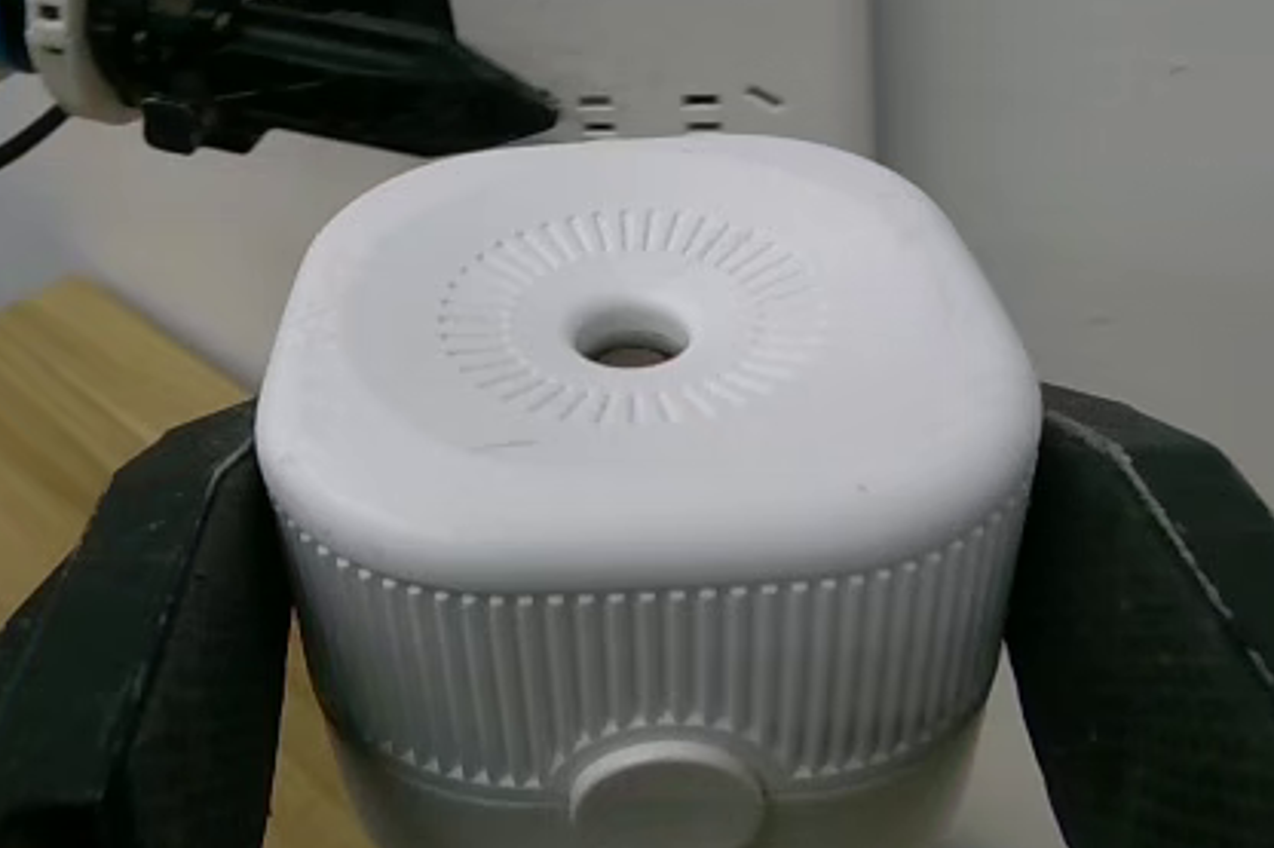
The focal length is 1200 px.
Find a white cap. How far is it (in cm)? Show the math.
Location: (650, 629)
Edges: (289, 542), (1021, 519)
Apparent size = √((1021 − 289)² + (542 − 519)²) = 732 px
Physical size ≈ 4.7 cm
Distance from the camera = focal length × physical size ÷ apparent size = 1200 × 4.7 ÷ 732 = 7.7 cm
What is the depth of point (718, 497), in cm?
7.1
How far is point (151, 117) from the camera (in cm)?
26.6
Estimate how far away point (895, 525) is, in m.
0.071
